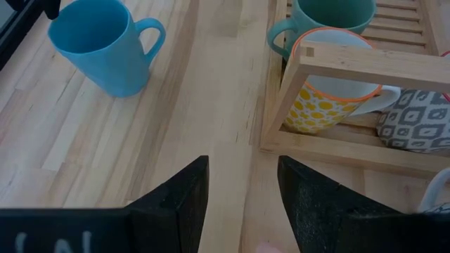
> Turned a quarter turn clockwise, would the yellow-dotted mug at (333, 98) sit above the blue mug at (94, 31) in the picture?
no
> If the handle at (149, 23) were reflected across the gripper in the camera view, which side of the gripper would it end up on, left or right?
right
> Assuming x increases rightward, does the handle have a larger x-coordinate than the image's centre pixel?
no
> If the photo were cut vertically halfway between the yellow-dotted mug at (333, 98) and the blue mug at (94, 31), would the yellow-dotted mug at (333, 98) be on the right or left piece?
right
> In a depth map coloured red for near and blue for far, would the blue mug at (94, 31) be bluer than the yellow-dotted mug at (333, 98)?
yes
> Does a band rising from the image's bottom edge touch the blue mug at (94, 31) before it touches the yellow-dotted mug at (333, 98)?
no
